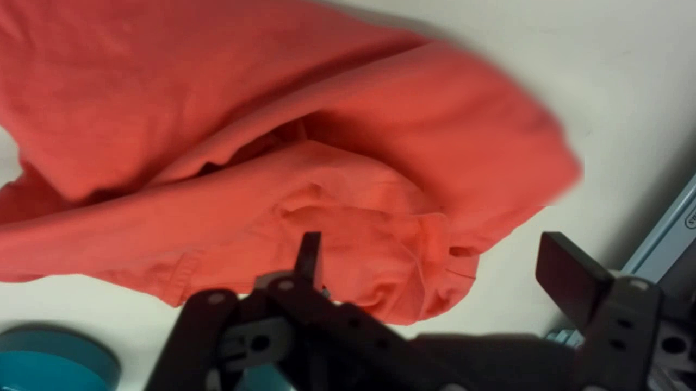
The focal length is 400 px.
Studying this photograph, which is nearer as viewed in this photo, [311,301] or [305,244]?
[311,301]

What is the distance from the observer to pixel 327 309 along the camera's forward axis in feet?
0.322

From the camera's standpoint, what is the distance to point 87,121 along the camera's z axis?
19.6cm

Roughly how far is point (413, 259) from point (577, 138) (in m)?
0.147

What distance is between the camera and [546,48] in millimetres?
249

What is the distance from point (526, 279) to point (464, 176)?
6.61 inches

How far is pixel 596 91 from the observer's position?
0.268 metres

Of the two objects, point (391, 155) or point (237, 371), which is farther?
point (391, 155)

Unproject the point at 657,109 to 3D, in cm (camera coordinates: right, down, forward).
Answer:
(21.6, -6.1, 28.0)

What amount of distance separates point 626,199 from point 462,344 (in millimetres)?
303

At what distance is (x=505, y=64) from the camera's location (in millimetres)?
251

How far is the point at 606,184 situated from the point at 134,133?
0.330 metres

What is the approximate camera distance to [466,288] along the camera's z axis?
31.7 cm

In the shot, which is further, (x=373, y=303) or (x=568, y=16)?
(x=373, y=303)

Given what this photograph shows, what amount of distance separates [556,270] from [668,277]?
8.60 inches

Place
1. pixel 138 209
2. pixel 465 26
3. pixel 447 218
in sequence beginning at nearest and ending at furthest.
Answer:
pixel 138 209 → pixel 465 26 → pixel 447 218

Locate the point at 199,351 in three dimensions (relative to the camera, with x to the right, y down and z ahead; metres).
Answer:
(-0.033, 0.035, 0.089)

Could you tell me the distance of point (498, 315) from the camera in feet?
1.265

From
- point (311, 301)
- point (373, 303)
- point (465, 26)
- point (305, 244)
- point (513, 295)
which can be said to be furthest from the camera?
point (513, 295)

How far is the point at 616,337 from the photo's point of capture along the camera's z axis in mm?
87

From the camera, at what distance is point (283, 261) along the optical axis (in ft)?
1.044

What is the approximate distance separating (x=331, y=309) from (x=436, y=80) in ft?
0.538

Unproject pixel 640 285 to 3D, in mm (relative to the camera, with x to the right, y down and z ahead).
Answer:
(83, 26, 114)
